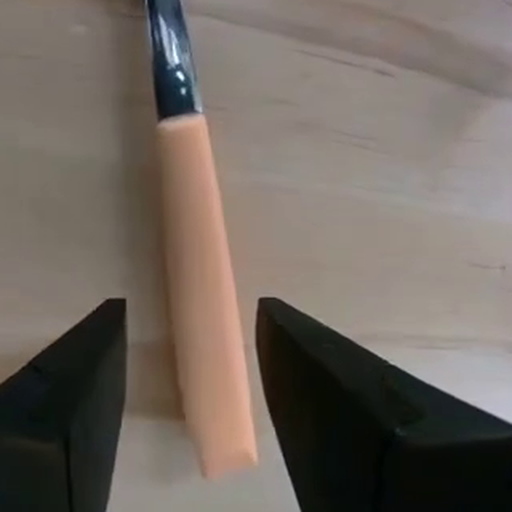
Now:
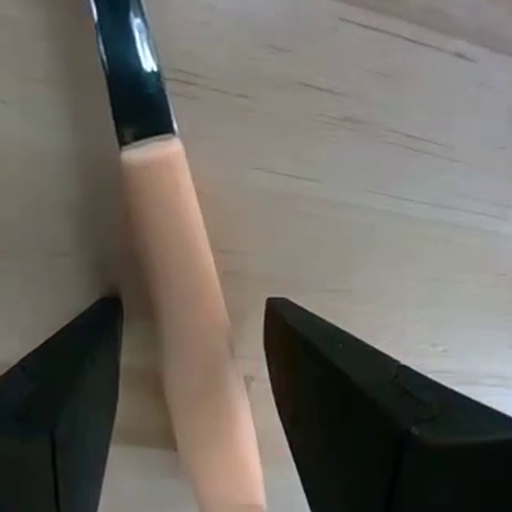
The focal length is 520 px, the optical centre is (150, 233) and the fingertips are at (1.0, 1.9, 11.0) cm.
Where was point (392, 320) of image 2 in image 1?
[356, 290]
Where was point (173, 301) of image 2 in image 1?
[185, 275]
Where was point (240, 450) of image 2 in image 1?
[238, 412]
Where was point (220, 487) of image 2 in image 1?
[219, 447]
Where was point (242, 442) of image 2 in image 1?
[240, 406]
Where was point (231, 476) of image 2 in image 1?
[229, 437]
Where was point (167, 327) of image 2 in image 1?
[181, 299]
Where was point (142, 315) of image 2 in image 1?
[157, 292]
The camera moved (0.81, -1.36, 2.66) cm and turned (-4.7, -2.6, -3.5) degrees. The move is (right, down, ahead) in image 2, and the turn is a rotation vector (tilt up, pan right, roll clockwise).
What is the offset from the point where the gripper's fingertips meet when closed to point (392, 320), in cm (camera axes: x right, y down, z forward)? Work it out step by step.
Match in image 1: (356, 290)
Lens distortion: small
Without the rotation = (356, 290) rotated by (4.7, 2.6, 3.5) degrees = (380, 261)
Disparity in y = 261 - 320 = -59 px
Pixels from centre = 261 - 233 = 28 px
Depth = (focal length * move down - pixels from centre * move ahead) / disparity = (520 * (-1.36) - 28 * 2.66) / (-59) = (-707.2 - 74.48) / (-59) = -781.68 / (-59) = 13.2 cm
Right of the camera = (x - centre x) * depth / focal length = (392 - 150) * 13.2 / 520 = 6.1 cm
Down from the camera = (y - centre y) * depth / focal length = (320 - 233) * 13.2 / 520 = 2.2 cm
From the fingertips = (right, down, depth) - fingertips = (6.1, 2.2, 13.2) - (1.0, 1.9, 11.0) = (5.1, 0.3, 2.2) cm
If I closed now, would that point be between the fingertips? no
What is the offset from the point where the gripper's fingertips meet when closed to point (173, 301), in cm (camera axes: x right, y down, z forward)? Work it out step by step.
Match in image 1: (185, 275)
Lens distortion: small
Without the rotation = (185, 275) rotated by (4.7, 2.6, 3.5) degrees = (207, 235)
Disparity in y = 235 - 301 = -66 px
Pixels from centre = 235 - 233 = 2 px
Depth = (focal length * move down - pixels from centre * move ahead) / disparity = (520 * (-1.36) - 2 * 2.66) / (-66) = (-707.2 - 5.32) / (-66) = -712.52 / (-66) = 10.8 cm
Right of the camera = (x - centre x) * depth / focal length = (173 - 150) * 10.8 / 520 = 0.5 cm
Down from the camera = (y - centre y) * depth / focal length = (301 - 233) * 10.8 / 520 = 1.4 cm
From the fingertips = (right, down, depth) - fingertips = (0.5, 1.4, 10.8) - (1.0, 1.9, 11.0) = (-0.5, -0.5, -0.2) cm
If I closed now, would that point be between the fingertips? yes
